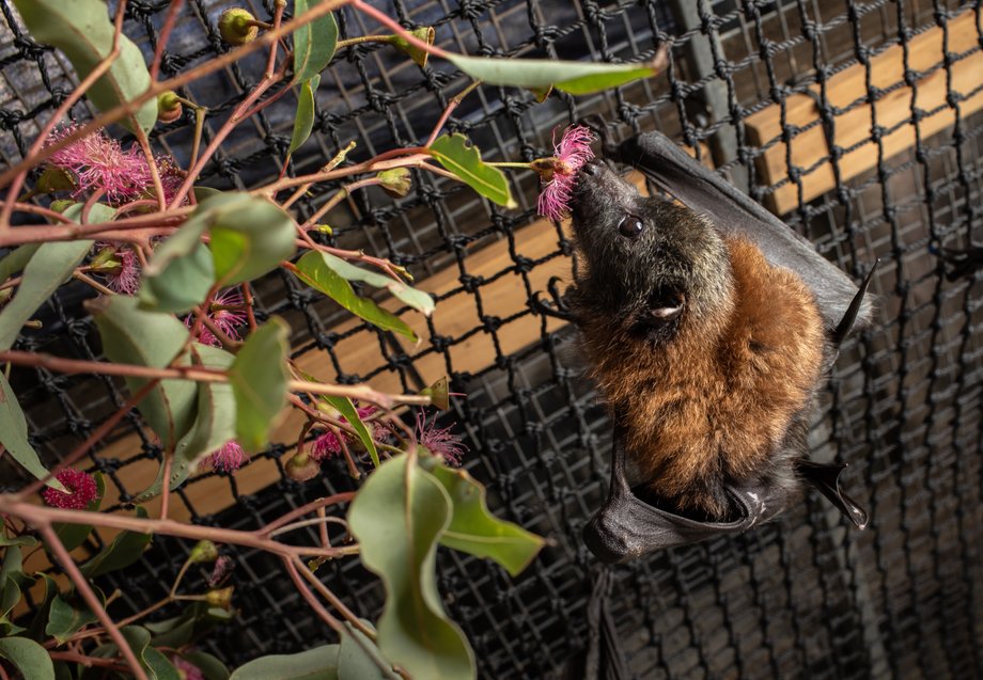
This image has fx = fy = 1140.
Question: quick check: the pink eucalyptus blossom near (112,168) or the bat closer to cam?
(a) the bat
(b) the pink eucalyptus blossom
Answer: (b) the pink eucalyptus blossom

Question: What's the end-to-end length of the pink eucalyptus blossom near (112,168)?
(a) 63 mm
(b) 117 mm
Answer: (a) 63 mm

